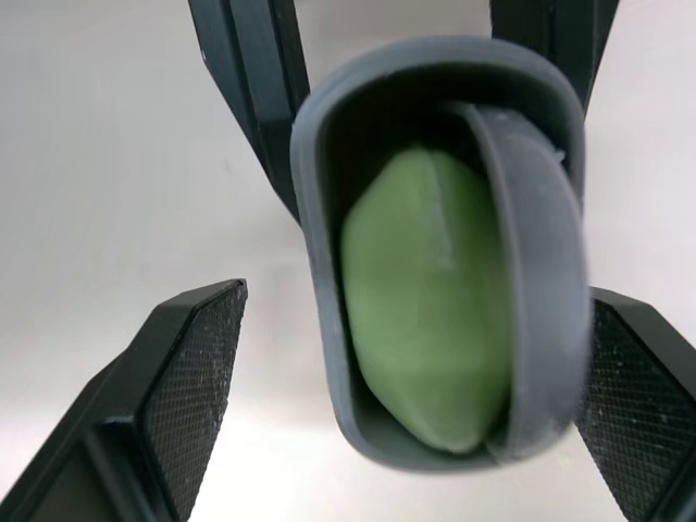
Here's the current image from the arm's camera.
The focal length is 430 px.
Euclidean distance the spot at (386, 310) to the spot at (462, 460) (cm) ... 3.1
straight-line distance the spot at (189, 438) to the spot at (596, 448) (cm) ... 7.2
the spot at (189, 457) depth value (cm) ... 6.8
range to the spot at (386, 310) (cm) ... 6.4
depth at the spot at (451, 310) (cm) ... 5.7
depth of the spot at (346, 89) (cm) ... 6.0
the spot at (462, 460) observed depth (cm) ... 7.2
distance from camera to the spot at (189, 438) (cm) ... 6.8
